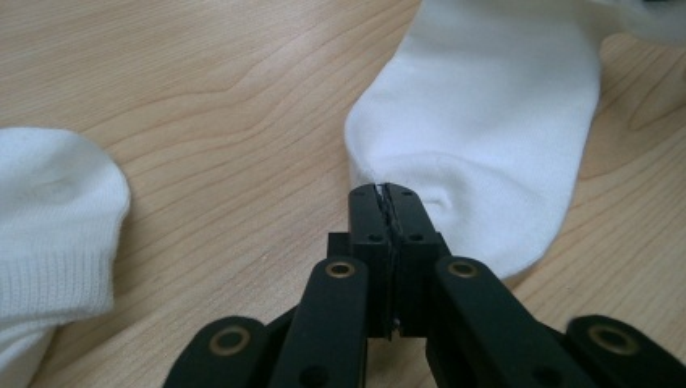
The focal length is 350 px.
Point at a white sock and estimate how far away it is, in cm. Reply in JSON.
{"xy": [468, 125], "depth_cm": 12.7}
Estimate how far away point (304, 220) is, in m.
0.116
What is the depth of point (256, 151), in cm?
13.1
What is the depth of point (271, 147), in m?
0.131
